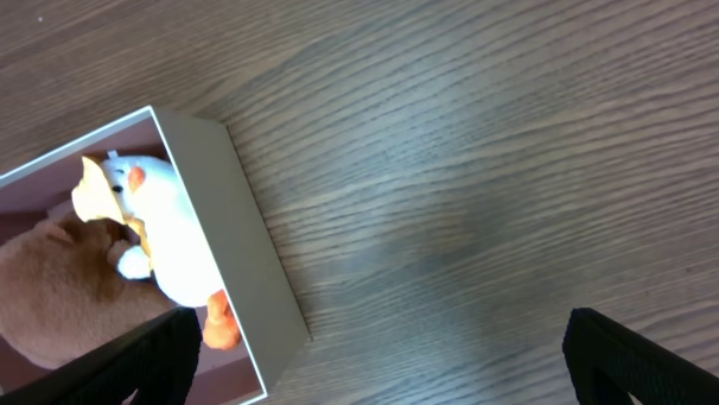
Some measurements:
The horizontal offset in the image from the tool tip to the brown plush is 0.209 meters left.
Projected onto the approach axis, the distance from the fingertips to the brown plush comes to 0.131 meters.
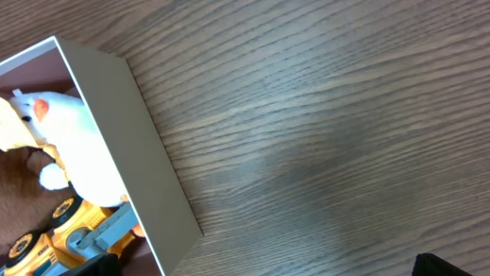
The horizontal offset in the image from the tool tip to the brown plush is 0.211 meters left.
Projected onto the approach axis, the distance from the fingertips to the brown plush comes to 0.140 meters.
